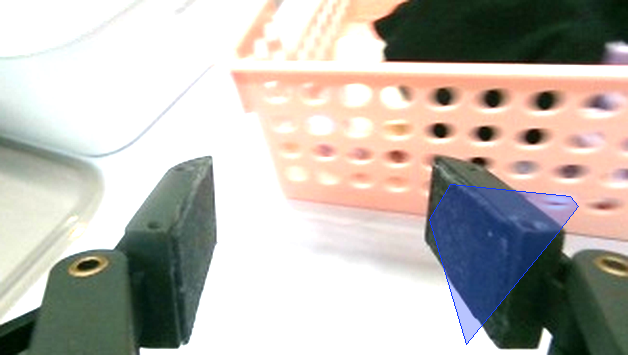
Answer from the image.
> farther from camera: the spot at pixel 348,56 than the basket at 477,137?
Yes
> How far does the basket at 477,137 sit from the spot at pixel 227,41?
Approximately 101 mm
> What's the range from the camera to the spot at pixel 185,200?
Approximately 78 mm
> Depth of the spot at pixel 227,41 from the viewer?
Approximately 163 mm
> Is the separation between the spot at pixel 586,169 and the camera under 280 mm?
Yes
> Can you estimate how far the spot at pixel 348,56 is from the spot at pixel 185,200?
Approximately 174 mm
